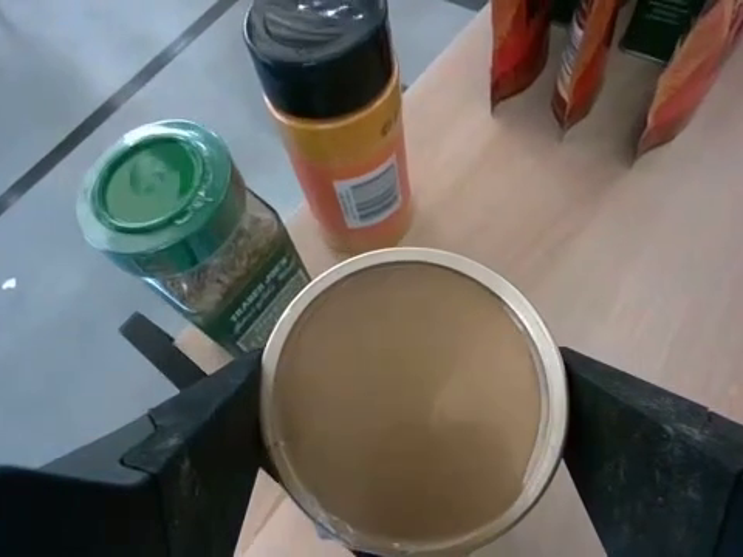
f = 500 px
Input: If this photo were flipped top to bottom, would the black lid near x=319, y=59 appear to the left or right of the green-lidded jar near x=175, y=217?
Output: right
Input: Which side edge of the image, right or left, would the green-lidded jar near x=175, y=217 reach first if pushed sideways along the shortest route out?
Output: left
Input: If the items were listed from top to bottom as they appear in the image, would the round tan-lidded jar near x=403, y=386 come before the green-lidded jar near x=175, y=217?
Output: no
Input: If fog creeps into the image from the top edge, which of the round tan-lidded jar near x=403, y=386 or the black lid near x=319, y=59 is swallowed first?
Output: the black lid
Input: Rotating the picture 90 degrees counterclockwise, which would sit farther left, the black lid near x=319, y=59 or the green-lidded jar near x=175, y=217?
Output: the black lid
